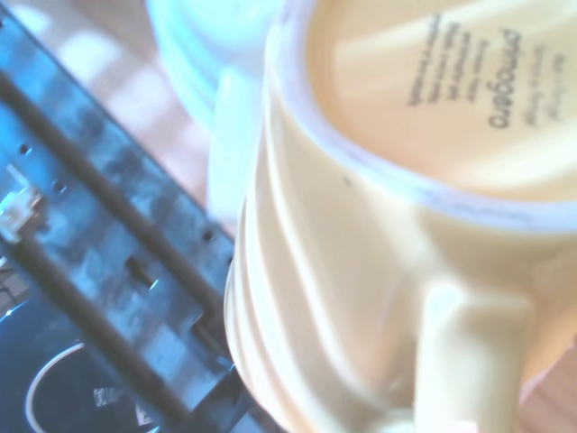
the depth at the surface at column 111, row 239? -> Maybe 29.9cm.
Could you work out the distance between the surface at column 40, row 119 and the surface at column 171, row 407? -> It's about 17.5cm.
Is the camera more than 40cm away from the surface at column 156, row 354? -> nope
Estimate the camera's range to the surface at column 66, row 119. -> Looks like 30.7cm.
